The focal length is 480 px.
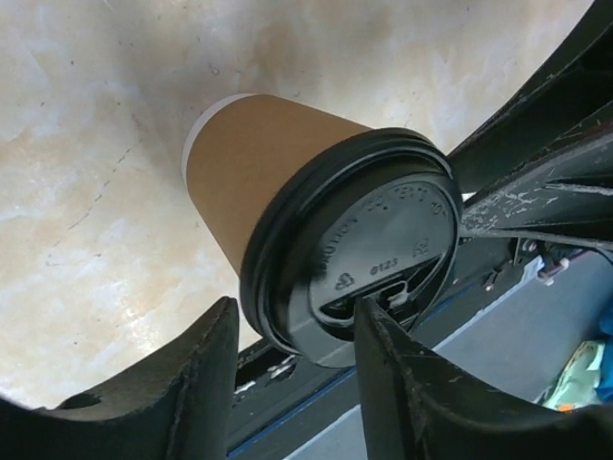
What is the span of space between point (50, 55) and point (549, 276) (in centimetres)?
53.5

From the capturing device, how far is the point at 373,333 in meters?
0.109

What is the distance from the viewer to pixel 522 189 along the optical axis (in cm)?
16.9

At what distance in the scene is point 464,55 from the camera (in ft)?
0.961

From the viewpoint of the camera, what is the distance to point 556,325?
66.6 centimetres

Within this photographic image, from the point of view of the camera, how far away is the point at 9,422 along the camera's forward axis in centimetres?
3.4

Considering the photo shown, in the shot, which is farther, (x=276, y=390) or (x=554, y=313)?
(x=554, y=313)

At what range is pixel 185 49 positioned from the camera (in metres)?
0.194

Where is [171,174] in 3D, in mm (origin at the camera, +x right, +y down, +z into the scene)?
(-61, -25, 218)

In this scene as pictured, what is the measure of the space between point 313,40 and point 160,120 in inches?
3.19

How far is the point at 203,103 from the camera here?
0.210 metres

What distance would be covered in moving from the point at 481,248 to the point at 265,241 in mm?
327

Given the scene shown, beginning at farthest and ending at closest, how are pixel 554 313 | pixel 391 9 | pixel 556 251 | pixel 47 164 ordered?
pixel 554 313, pixel 556 251, pixel 391 9, pixel 47 164

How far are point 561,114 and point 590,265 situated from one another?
20.30 inches

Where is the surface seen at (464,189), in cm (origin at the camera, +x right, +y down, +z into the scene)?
(6.7, -1.7, 20.6)

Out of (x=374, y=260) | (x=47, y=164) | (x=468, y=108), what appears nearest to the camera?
(x=374, y=260)

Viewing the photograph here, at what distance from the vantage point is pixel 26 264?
0.198 m

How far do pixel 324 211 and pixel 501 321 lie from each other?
1.504ft

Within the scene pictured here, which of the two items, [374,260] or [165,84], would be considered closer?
[374,260]

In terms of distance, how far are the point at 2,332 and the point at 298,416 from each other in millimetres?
241

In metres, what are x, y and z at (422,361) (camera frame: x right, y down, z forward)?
(0.022, 0.025, 0.092)

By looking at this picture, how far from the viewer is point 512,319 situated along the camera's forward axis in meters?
0.554
